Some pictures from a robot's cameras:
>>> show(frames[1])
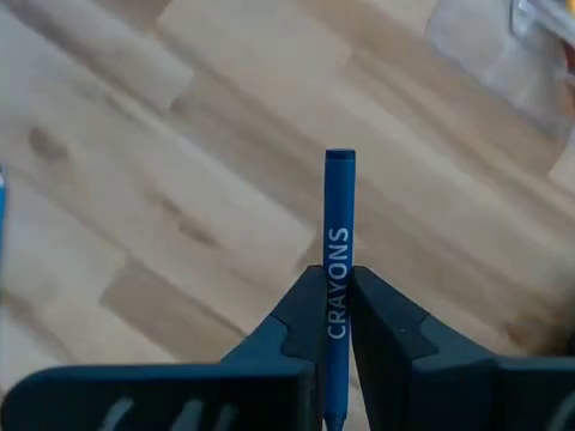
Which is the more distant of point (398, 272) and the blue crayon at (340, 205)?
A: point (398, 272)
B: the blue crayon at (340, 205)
A: point (398, 272)
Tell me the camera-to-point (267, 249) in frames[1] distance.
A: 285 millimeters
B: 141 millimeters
A: 285 millimeters
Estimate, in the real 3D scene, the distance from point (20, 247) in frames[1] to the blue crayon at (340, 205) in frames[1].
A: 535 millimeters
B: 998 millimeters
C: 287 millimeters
C: 287 millimeters
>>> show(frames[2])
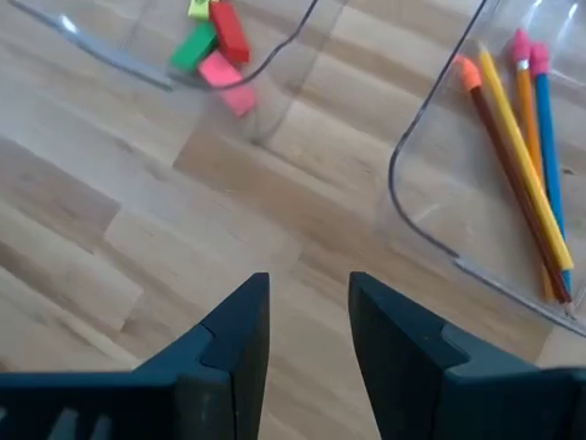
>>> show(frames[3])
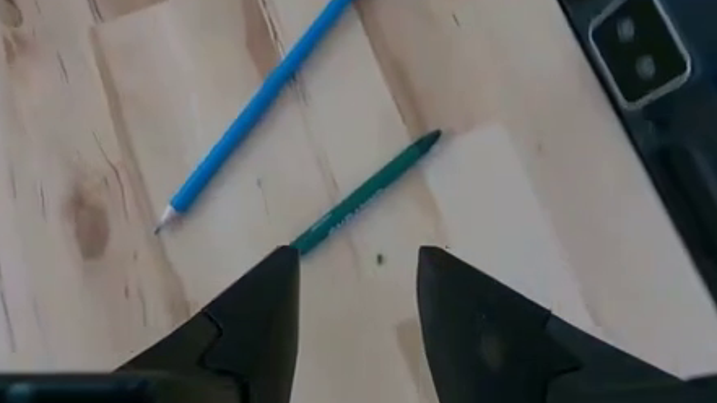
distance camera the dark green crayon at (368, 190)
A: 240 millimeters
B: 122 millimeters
A: 240 millimeters
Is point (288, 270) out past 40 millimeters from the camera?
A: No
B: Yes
B: Yes
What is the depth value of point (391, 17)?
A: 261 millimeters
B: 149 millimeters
A: 261 millimeters
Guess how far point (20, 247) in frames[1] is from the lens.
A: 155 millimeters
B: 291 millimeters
B: 291 millimeters
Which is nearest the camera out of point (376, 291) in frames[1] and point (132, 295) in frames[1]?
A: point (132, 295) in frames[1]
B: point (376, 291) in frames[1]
B: point (376, 291) in frames[1]
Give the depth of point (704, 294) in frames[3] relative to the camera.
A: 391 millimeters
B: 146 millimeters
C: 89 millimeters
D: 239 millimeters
D: 239 millimeters
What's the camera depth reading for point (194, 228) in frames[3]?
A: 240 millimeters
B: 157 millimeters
A: 240 millimeters
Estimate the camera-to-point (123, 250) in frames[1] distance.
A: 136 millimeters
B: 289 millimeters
B: 289 millimeters
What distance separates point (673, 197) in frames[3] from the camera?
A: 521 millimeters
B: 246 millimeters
B: 246 millimeters
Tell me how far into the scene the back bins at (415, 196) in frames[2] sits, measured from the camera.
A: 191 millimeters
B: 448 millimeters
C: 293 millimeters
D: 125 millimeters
C: 293 millimeters
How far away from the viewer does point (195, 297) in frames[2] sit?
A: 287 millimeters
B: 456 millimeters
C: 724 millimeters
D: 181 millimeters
A: 287 millimeters
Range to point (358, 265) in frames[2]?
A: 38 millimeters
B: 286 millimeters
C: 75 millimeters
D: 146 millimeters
B: 286 millimeters
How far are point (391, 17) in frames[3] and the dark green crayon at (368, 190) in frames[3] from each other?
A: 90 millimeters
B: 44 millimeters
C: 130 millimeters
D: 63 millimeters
A: 90 millimeters
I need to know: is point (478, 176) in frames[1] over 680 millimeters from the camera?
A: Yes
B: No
B: No
